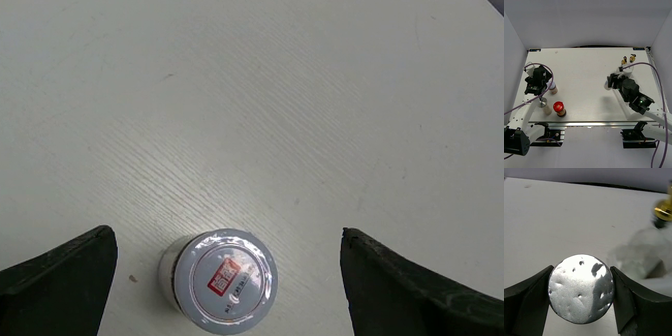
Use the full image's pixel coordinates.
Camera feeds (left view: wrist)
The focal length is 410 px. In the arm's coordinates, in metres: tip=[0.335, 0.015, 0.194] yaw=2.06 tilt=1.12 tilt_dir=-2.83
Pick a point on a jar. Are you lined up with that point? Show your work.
Jar: at (226, 281)
Spot straight below the gripper: (167, 252)
Offset right in the image ≈ 0.029 m
Offset up in the image ≈ -0.019 m
Image right, in the arm's axes = (cos(yaw), sin(yaw)) = (cos(2.06), sin(2.06)) = (-0.470, 0.883)
Image up, in the arm's axes = (-sin(yaw), cos(yaw)) = (-0.883, -0.470)
Move = offset right * image right + offset up * image up = 0.029 * (-0.470, 0.883) + (-0.019) * (-0.883, -0.470) = (0.003, 0.035) m
Target = tip + move = (0.335, 0.015) + (0.003, 0.035) = (0.338, 0.050) m
Length of the move = sqrt(0.003^2 + 0.035^2) = 0.035 m
Lined up (within 0.02 m)? 0.035 >= 0.02, so no
